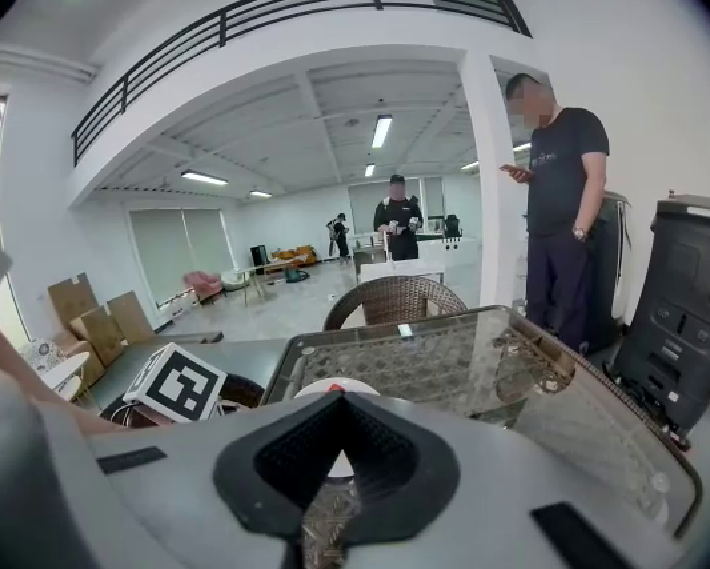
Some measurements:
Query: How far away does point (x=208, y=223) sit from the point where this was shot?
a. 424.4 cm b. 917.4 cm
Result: a.
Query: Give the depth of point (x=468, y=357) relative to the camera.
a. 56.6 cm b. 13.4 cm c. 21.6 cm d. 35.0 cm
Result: d.
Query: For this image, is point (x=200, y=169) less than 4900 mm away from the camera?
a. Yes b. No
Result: a.
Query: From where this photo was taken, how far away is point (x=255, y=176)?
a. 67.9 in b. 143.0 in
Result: b.
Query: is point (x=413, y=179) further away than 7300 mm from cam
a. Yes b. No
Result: b.
